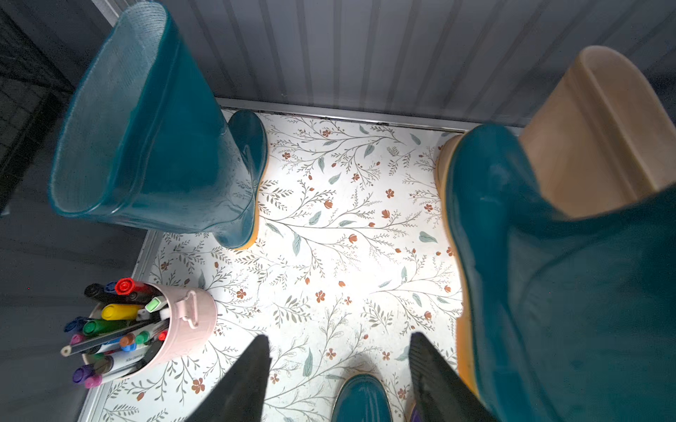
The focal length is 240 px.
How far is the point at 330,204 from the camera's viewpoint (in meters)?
0.433

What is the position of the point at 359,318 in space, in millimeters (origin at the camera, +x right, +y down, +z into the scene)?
(35, 159, 373)

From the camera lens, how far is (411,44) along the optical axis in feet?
1.270

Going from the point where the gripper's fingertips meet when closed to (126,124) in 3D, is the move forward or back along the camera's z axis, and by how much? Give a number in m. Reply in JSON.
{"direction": "forward", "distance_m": 0.066}

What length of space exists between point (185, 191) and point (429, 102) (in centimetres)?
47.2

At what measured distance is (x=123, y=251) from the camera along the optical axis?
1.324 feet

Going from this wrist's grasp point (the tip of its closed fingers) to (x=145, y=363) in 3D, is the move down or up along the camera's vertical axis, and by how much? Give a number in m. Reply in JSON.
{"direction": "down", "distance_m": 0.106}

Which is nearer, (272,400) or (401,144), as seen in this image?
(272,400)

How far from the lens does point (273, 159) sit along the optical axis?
1.509 feet

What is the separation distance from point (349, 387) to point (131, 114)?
1.174 ft

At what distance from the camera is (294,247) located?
16.01 inches

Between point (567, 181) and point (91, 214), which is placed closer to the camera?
point (91, 214)

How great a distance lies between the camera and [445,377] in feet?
0.227

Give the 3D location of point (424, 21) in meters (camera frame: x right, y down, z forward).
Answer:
(0.130, -0.265, 0.354)

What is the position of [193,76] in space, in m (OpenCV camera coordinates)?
(-0.132, -0.116, 0.217)

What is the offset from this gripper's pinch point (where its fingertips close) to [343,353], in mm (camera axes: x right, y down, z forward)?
(9, 152, 261)

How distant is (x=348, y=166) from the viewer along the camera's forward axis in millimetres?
458

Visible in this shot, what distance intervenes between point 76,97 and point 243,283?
29.1 cm

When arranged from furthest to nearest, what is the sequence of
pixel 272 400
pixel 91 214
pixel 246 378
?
pixel 272 400 > pixel 91 214 > pixel 246 378

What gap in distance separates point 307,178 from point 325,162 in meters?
0.047

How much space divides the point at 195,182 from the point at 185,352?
0.786 ft

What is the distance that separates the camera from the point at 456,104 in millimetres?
486

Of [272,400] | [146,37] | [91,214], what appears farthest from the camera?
[272,400]

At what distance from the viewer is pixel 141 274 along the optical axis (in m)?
0.392

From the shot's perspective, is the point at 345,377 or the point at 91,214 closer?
the point at 91,214

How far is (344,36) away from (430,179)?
277 millimetres

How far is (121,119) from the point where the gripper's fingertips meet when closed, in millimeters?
196
